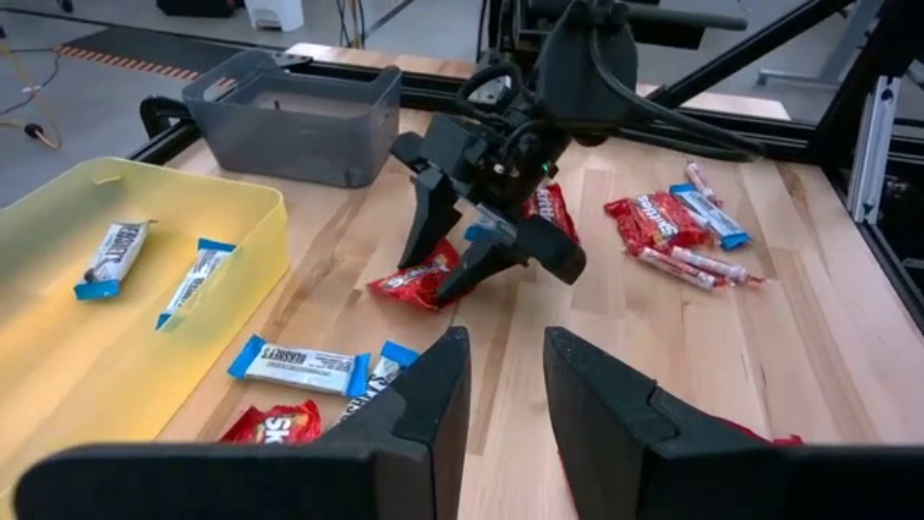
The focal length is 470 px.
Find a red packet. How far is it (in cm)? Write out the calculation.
Location: (286, 425)
Endpoints: (230, 429), (321, 420)
Size in the image = √((321 - 230)² + (429 - 420)²) = 91 px
Actual size ≈ 5.3 cm
Distance = focal length × actual size / size in the image = 470 × 5.3 / 91 = 27.4 cm
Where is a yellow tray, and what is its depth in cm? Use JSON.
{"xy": [65, 403], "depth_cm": 29.9}
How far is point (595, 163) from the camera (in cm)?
53.7
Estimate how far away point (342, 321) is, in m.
0.356
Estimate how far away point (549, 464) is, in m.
0.283
